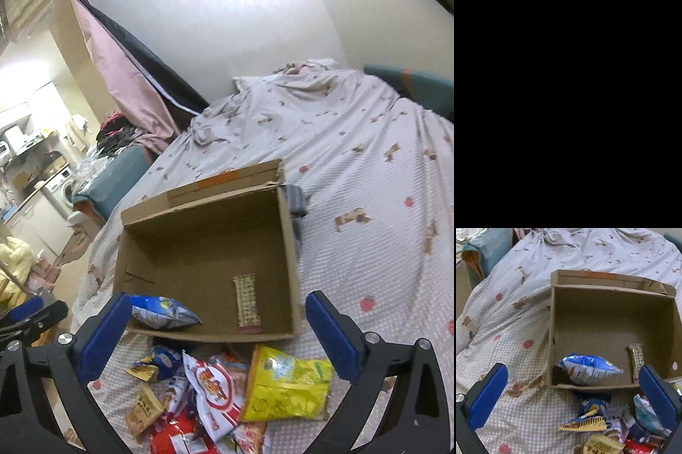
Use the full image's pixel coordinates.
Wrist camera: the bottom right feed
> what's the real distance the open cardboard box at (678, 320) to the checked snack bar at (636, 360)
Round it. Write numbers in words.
Thirteen centimetres
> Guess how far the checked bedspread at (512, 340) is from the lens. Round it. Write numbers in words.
Thirty-six centimetres
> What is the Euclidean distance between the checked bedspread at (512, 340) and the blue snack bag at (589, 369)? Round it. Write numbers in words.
Twenty-one centimetres
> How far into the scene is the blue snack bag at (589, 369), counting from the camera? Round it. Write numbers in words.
Twenty-four centimetres
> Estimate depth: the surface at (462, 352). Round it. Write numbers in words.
Thirty-three centimetres
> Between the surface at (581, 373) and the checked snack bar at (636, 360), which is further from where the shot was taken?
The checked snack bar at (636, 360)
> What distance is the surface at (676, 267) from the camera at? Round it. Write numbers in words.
Sixty-eight centimetres
